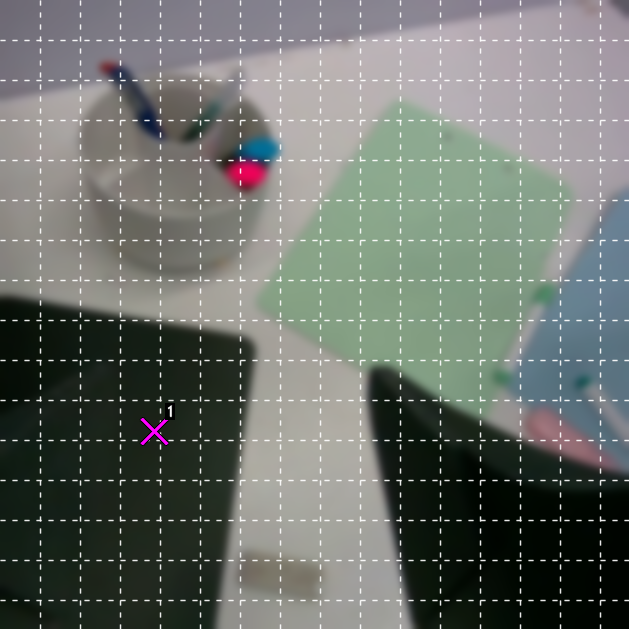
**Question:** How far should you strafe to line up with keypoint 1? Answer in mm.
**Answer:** 74 mm to the left

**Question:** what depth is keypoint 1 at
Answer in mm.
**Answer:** 379 mm

